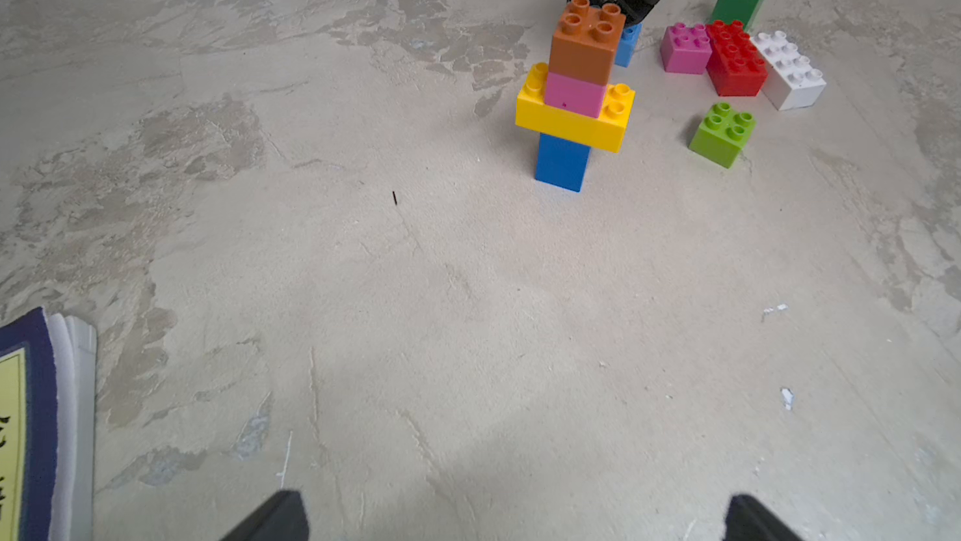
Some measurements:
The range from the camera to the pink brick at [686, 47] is 345mm.
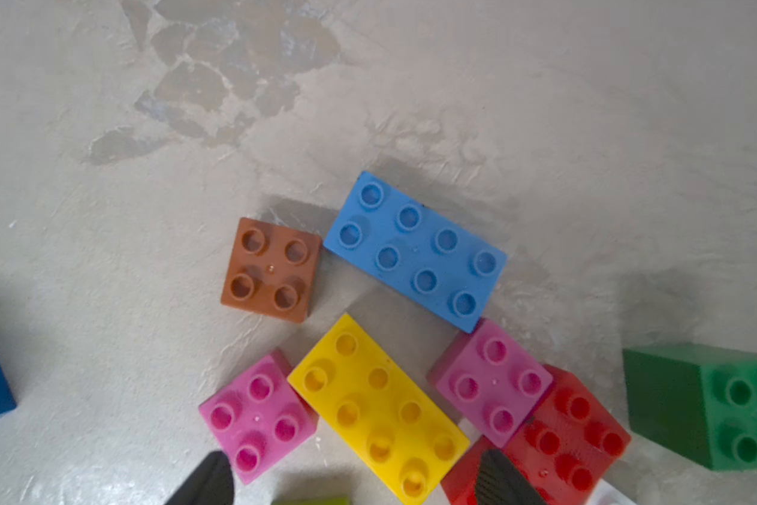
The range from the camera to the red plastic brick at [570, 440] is 151mm.
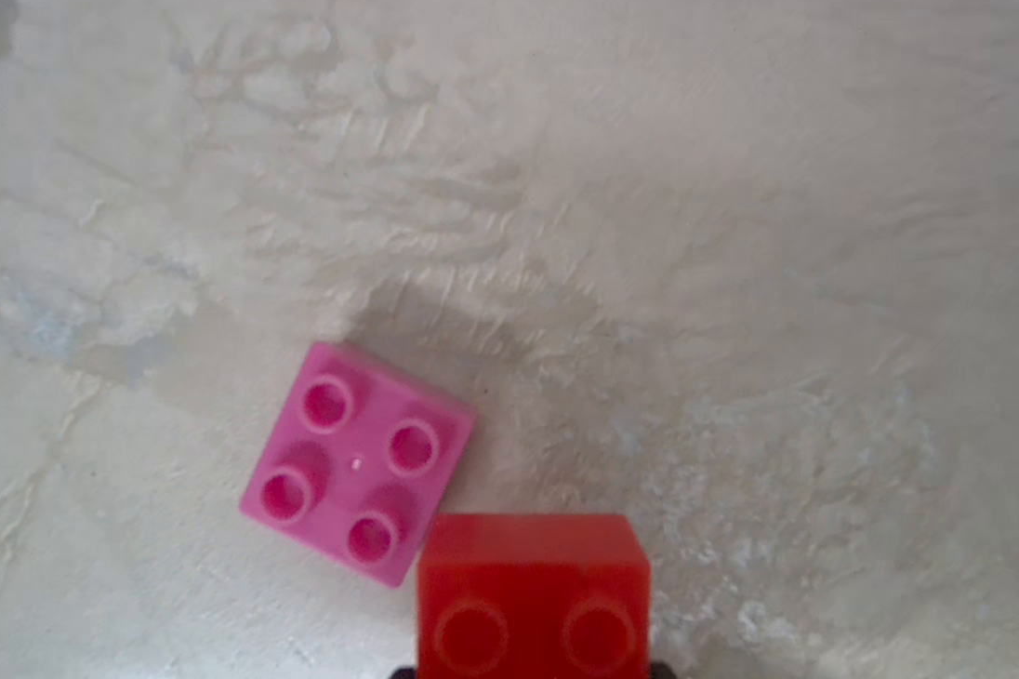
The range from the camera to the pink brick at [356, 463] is 112mm.
